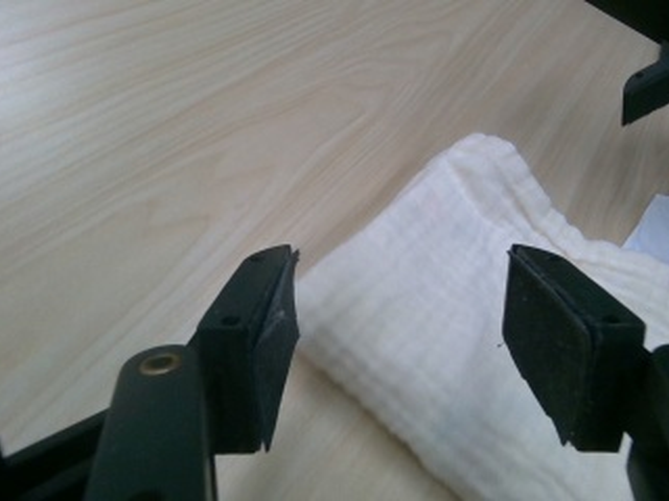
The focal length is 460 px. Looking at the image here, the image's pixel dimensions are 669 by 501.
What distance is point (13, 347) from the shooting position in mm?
151

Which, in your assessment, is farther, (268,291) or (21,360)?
(21,360)

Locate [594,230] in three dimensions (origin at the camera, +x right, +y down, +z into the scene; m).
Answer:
(0.144, -0.011, 0.242)

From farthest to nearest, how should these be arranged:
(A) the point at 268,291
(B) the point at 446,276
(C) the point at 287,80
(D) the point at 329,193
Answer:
1. (C) the point at 287,80
2. (D) the point at 329,193
3. (B) the point at 446,276
4. (A) the point at 268,291

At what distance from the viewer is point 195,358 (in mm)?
70

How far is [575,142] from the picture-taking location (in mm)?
284

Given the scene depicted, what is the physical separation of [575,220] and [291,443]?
192mm

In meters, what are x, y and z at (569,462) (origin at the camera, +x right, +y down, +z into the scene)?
(0.083, 0.075, 0.156)

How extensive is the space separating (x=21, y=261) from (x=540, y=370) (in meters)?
0.172

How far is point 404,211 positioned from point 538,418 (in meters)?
0.098

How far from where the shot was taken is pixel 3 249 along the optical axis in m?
0.167

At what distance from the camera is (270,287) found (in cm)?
8.7

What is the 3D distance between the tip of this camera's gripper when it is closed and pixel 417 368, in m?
0.063

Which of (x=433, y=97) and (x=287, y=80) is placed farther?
(x=433, y=97)

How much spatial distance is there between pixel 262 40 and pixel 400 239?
15.7 cm

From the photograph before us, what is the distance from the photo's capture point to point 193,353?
0.231ft

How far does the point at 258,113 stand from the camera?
0.767ft

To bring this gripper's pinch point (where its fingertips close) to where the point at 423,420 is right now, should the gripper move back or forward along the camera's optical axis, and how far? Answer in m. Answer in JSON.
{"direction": "forward", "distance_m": 0.043}

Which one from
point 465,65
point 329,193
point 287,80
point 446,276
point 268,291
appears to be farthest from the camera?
point 465,65

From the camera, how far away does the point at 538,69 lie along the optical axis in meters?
0.324

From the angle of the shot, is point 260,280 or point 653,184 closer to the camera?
point 260,280

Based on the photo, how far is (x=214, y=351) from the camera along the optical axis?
0.071m

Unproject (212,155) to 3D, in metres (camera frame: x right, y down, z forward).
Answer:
(-0.056, -0.044, 0.212)

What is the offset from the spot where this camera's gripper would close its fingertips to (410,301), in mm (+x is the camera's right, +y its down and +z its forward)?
(15, 13, 65)

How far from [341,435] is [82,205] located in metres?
0.133

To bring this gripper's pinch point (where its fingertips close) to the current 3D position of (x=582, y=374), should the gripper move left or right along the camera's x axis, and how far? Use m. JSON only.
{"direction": "right", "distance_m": 0.024}

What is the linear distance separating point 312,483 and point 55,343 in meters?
0.096
